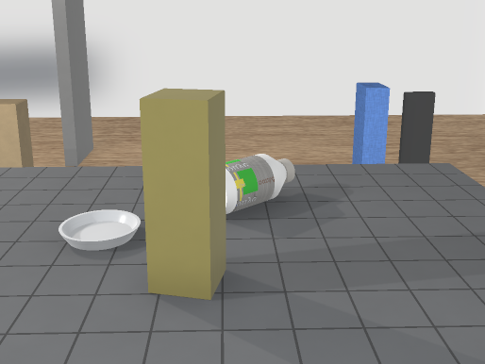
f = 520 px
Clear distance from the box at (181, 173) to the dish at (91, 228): 2.3 inches
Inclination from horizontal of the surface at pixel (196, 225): 90 degrees
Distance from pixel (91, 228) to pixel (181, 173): 7.7 inches
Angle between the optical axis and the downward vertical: 71 degrees
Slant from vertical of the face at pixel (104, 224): 88 degrees
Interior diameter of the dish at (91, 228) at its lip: 2.9 inches
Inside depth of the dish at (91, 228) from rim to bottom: 0.4 inches
